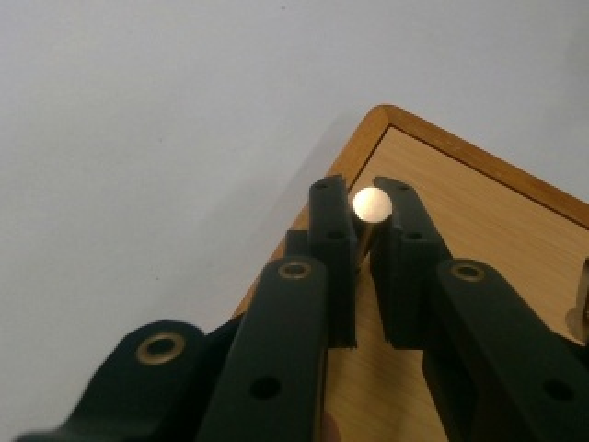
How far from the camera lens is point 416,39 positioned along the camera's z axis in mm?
184

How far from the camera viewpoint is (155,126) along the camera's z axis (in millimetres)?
151

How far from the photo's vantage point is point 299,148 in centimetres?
15.2

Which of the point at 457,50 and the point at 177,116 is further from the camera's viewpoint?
the point at 457,50

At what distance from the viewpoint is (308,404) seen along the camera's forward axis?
4.7 centimetres

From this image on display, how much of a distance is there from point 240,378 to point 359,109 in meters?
0.13

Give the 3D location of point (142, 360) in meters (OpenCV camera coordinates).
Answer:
(-0.021, 0.020, 0.059)

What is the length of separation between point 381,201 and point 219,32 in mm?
124

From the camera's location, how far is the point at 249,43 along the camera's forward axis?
0.567 ft

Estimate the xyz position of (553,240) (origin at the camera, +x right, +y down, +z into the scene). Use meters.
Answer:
(0.081, 0.006, 0.118)

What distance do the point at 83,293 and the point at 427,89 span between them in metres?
0.15

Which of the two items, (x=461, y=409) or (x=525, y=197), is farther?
(x=525, y=197)

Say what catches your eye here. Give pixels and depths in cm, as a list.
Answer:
- board (510, 249): 11.6 cm

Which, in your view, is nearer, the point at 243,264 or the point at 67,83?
the point at 243,264

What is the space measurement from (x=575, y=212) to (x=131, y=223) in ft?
0.48

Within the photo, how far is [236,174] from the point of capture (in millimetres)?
145

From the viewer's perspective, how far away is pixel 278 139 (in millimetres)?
153

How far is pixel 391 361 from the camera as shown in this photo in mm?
104
